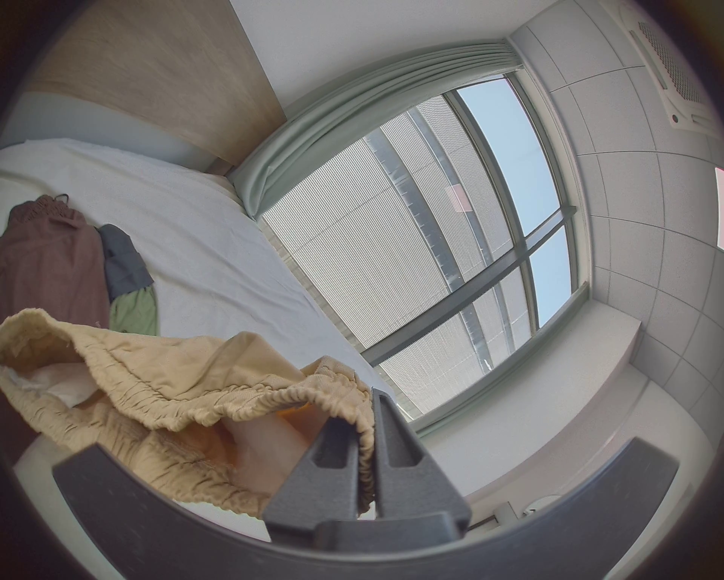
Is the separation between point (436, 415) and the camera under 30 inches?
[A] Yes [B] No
[B]
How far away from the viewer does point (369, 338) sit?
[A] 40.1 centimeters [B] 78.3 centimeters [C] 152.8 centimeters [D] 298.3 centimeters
[C]
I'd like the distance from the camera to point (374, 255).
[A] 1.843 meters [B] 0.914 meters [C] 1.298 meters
[C]
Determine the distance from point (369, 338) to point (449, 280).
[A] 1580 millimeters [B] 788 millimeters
[B]
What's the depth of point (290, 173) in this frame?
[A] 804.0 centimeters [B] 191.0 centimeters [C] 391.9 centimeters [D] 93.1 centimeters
[D]
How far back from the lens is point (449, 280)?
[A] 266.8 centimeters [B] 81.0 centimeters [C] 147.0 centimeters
[C]
